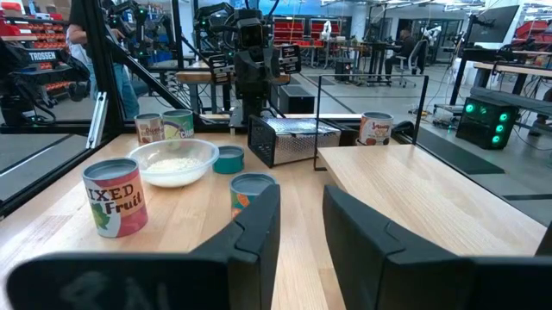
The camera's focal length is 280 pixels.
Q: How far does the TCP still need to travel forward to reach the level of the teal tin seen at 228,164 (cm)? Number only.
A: 38.4
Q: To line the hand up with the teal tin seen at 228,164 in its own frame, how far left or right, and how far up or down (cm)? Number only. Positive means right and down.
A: -9.8, 14.5
